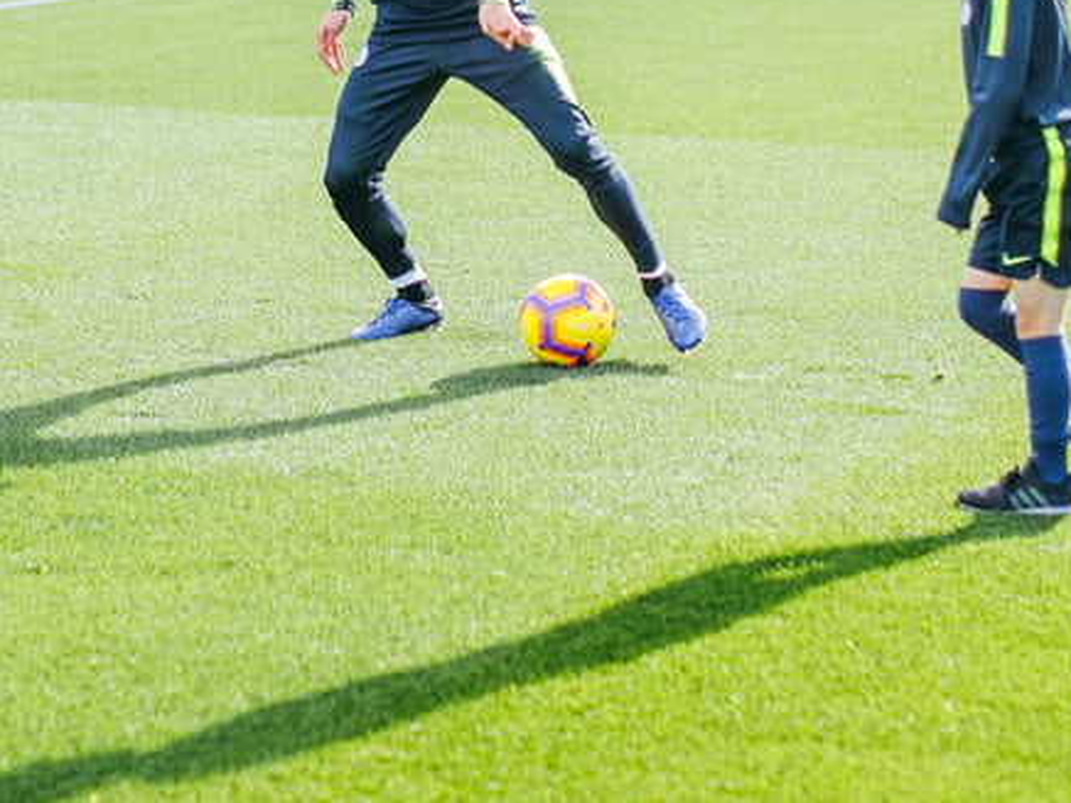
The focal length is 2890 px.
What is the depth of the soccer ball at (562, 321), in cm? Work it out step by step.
Edges: (518, 320), (617, 320)
True span ≈ 24.2 cm
Apparent span = 617 − 518 = 99 px
Depth = focal length × true span / apparent span = 2890 × 24.2 / 99 = 706.4 cm
